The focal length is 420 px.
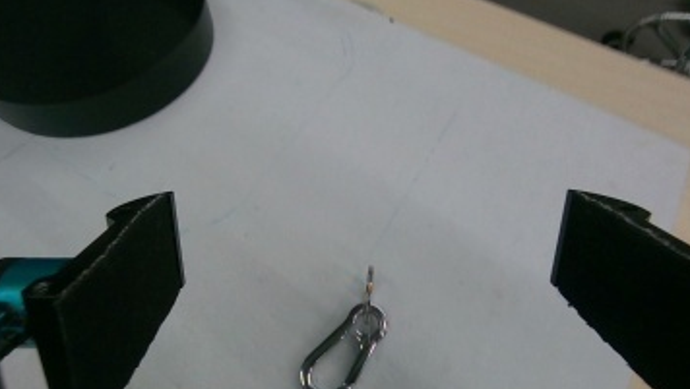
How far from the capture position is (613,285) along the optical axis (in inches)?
3.29

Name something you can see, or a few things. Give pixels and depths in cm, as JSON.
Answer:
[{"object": "carabiner", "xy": [344, 355], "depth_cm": 18.8}]

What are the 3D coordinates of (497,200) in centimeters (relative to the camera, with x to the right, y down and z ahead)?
(8.1, 0.3, 23.1)

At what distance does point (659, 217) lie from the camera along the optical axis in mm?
231

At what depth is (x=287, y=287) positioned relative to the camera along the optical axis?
0.20m

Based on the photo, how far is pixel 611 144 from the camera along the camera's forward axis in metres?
0.25

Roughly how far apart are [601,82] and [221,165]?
0.26 meters

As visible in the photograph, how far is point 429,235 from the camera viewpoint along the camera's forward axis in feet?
0.72

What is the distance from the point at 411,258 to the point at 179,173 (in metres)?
0.13

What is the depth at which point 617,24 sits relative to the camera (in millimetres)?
1290

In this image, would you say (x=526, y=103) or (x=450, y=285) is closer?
(x=450, y=285)

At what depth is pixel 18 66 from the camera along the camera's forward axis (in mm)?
261

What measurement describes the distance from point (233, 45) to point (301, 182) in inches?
4.58

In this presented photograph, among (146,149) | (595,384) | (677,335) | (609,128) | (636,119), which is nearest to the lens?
(677,335)

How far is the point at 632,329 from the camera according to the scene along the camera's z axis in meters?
0.08

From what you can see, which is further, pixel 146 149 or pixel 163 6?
pixel 163 6

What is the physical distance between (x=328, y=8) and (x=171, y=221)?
25.3 centimetres

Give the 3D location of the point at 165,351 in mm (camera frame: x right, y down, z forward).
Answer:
(-81, 71, 185)
